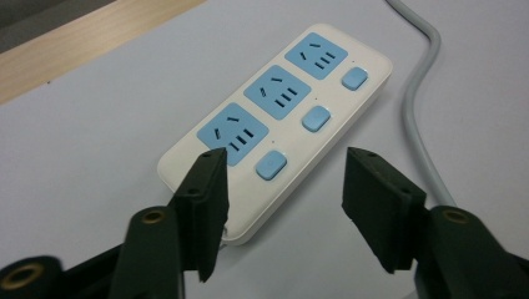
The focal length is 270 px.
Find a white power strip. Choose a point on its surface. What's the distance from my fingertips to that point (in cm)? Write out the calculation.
Where the fingertips would meet: at (287, 167), depth ≈ 11.4 cm
White power strip: at (283, 118), depth ≈ 17.4 cm
Ahead = object depth - fingertip depth = 17.4 - 11.4 = 6.0 cm
Right of the fingertips ≈ 0.3 cm
Down from the fingertips ≈ -2.7 cm
Straight-line distance = √(ahead² + right² + down²) = √(6.0² + 0.3² + (-2.7)²) = 6.6 cm
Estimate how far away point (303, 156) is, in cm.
16.3
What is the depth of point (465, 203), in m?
0.178
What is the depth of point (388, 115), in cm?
20.7
